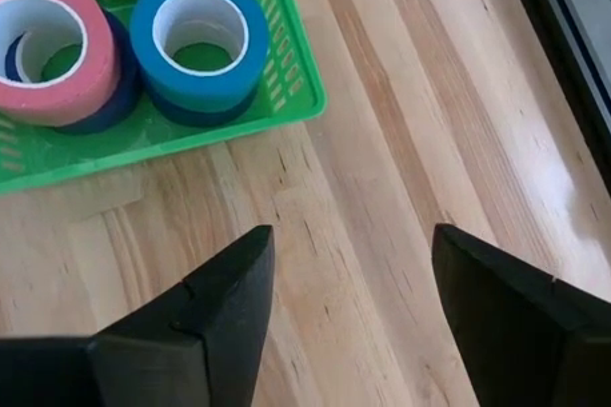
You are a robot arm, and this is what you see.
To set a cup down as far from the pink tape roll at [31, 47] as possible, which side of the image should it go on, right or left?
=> right
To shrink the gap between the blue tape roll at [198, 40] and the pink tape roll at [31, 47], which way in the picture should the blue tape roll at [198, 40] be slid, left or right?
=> left
